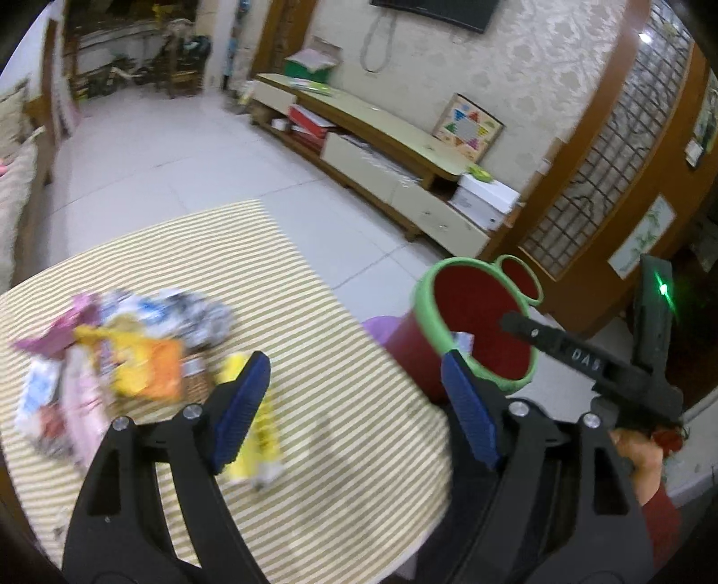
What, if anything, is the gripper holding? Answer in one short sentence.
The gripper is not holding anything.
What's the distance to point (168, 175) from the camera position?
Looking through the camera, point (168, 175) is about 1101 mm away.
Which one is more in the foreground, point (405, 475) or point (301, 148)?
Of point (301, 148) and point (405, 475), the one nearer the lens is point (405, 475).
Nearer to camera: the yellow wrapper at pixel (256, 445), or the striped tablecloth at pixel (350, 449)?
Between the yellow wrapper at pixel (256, 445) and the striped tablecloth at pixel (350, 449), the one that comes first in depth is the yellow wrapper.
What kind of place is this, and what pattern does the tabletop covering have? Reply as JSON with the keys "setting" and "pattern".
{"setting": "home living room", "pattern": "striped"}
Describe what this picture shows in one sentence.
An open gripper is over a striped table with a pile of colorful packets, next to a dark red bin with a green rim, in a living room with a long low cabinet against the wall.
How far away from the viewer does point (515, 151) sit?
The range from the camera to point (515, 151) is 1112 mm.
